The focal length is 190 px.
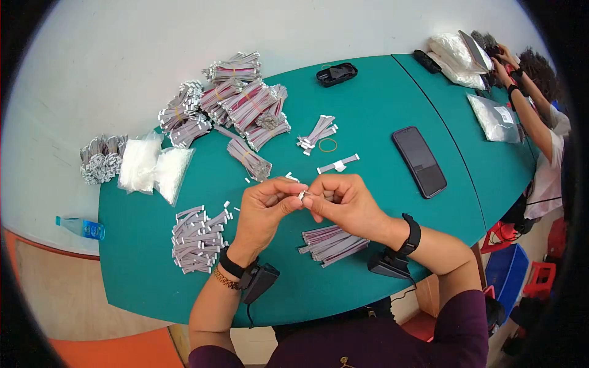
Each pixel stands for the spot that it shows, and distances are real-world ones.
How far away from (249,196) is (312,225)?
0.480 ft

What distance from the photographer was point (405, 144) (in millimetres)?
342

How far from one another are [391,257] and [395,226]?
0.170 feet

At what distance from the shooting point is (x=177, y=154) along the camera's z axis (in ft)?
1.337

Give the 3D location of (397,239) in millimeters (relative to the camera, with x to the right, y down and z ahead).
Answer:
(148, 82, 215)

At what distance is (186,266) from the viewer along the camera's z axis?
0.341 meters

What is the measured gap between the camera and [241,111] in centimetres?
34.1

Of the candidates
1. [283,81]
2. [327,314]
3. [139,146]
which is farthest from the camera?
[283,81]

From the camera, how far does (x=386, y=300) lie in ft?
1.296

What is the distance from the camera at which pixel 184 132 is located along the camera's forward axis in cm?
41.0

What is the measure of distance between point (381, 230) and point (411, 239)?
56 millimetres

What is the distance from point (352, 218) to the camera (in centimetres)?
20.9

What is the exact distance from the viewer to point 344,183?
22.1 cm

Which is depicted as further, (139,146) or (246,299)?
(139,146)

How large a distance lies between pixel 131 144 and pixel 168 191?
0.197 metres

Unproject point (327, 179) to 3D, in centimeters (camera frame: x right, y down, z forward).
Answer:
(4.9, 0.1, 22.9)

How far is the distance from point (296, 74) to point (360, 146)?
0.908 ft

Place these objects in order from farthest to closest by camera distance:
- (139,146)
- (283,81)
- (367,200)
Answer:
(283,81) > (139,146) > (367,200)

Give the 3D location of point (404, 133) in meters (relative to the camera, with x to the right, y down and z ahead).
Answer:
(0.259, -0.102, 0.352)

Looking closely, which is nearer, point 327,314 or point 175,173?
point 327,314

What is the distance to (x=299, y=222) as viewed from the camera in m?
0.344

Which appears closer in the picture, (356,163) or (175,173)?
(356,163)

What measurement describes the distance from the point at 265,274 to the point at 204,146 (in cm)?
33.8
